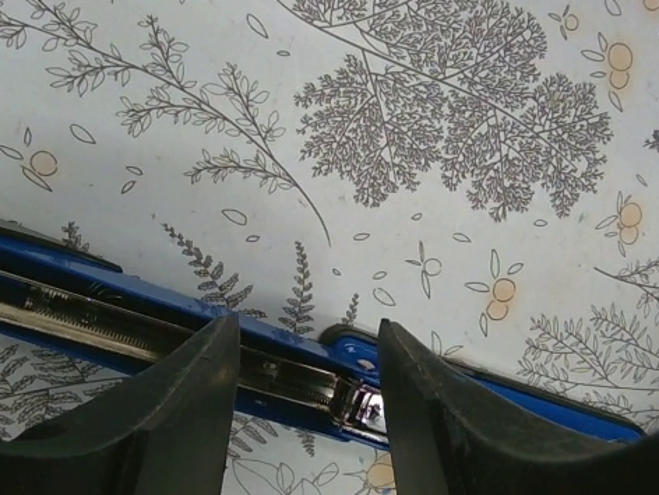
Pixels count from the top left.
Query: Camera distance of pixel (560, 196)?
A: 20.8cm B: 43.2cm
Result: A
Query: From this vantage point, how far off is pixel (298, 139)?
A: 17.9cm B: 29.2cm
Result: A
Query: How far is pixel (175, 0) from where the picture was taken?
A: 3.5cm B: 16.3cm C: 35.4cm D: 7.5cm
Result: B
